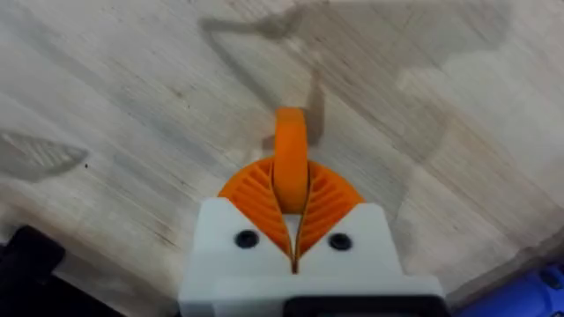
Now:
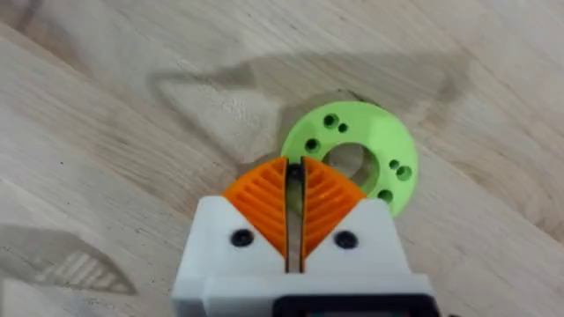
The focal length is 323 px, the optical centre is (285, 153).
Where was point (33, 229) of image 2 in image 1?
out of view
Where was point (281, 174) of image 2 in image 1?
moved
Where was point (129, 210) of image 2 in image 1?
out of view
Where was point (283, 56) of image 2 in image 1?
out of view
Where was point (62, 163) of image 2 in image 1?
out of view
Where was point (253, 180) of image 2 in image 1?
moved
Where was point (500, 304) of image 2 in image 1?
[475, 67]
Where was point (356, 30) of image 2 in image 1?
out of view
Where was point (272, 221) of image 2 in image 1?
moved
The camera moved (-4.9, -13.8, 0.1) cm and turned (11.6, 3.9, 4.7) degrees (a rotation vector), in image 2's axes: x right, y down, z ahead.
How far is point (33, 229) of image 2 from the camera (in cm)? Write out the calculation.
Same point in image 1: out of view, so can't triangulate
Depth by eye ≈ 22.6 cm
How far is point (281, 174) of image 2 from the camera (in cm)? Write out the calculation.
Same point in image 1: it moved, so can't triangulate
Depth by eye ≈ 18.1 cm
